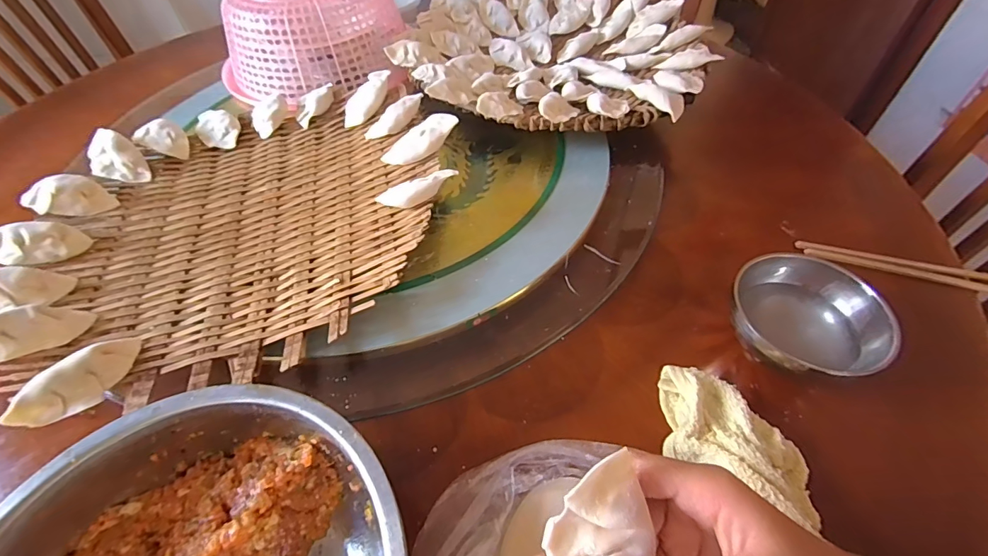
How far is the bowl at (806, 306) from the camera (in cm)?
35.5
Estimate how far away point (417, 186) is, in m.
0.38
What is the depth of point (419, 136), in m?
0.42
